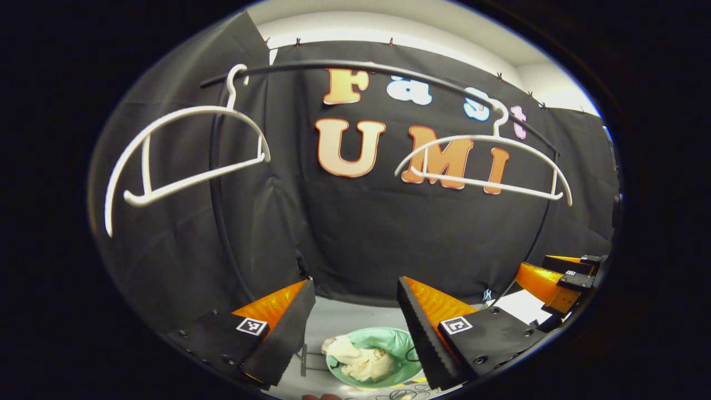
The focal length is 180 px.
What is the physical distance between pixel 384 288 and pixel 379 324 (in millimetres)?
357

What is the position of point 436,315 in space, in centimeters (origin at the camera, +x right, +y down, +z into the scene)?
(4.9, 7.8, 7.9)

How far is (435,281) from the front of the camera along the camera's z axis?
114.2 cm

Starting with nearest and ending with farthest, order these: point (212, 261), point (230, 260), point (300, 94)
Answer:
point (230, 260) → point (212, 261) → point (300, 94)

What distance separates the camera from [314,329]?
0.97 metres

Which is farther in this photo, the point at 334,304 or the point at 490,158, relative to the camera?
the point at 334,304

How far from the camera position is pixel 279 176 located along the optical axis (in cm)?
92.4

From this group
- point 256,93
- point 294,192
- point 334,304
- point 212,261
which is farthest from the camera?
point 334,304

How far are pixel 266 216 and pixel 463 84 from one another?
142.9 centimetres

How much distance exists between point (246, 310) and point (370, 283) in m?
1.31

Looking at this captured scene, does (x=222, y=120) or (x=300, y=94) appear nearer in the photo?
(x=222, y=120)

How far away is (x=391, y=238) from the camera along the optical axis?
3.373 ft

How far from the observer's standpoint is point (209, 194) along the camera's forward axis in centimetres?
46.9

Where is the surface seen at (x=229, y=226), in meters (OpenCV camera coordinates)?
(-0.554, 0.119, 0.628)

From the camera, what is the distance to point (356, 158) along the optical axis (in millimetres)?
869

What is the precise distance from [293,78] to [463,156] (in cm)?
108.3

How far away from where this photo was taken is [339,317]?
1.12 meters

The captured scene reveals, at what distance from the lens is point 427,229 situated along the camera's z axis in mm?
978

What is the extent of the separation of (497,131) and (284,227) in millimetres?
1105

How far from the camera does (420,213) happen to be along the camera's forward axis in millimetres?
942

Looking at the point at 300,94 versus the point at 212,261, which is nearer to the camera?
the point at 212,261

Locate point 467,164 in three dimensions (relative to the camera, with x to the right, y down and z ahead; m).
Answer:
(0.622, -0.244, 0.822)

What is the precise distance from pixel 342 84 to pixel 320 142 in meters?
0.38
